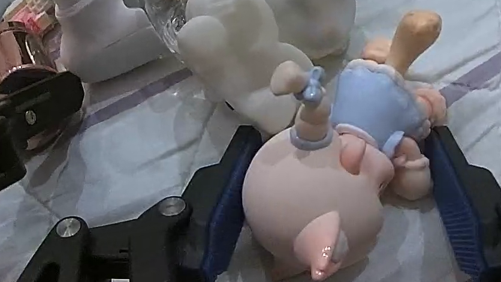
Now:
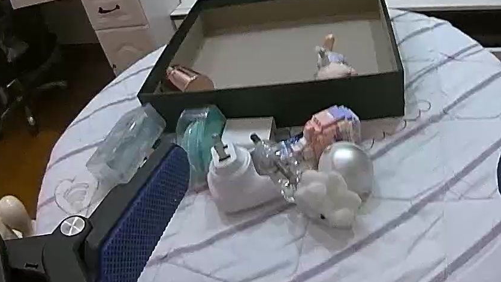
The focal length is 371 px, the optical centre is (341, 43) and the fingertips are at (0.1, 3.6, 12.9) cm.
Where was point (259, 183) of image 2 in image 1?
[125, 24]
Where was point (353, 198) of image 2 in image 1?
[293, 59]
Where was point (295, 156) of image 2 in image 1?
out of view
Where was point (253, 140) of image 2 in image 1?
out of view
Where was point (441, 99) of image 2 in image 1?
out of view
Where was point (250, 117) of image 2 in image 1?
out of view
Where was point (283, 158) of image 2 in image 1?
out of view
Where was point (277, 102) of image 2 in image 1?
out of view
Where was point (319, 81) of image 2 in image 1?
out of view
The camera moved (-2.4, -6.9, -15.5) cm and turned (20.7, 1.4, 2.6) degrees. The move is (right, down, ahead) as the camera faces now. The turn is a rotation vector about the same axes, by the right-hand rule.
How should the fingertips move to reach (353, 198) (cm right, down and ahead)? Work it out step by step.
Match in image 1: (293, 59)
Lens distortion: small
Without the rotation = (293, 59) rotated by (-20.7, -1.4, -2.6) degrees = (283, 205)
Parallax in x = 283 − 353 = -70 px
Pixels from centre = 283 − 341 = -58 px
Depth = (focal length × move right − pixels from centre × move ahead) / parallax = (371 × (-2.4) − (-58) × (-15.5)) / (-70) = (-890.4 − 899) / (-70) = -1789.4 / (-70) = 25.6 cm
Right of the camera ≈ 0.9 cm
Down from the camera ≈ 11.4 cm
Offset = (right, down, depth) − fingertips = (0.9, 11.4, 25.6) − (0.1, 3.6, 12.9) = (0.8, 7.8, 12.7) cm
If I closed now, would that point be between the fingertips? no
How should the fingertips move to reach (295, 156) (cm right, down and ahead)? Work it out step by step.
Match in image 1: out of view, so can't triangulate
Depth by eye ≈ 29.8 cm
Right of the camera ≈ -3.8 cm
Down from the camera ≈ 9.5 cm
Offset = (right, down, depth) − fingertips = (-3.8, 9.5, 29.8) − (0.1, 3.6, 12.9) = (-3.9, 5.9, 16.9) cm
If I closed now, would that point be between the fingertips? no
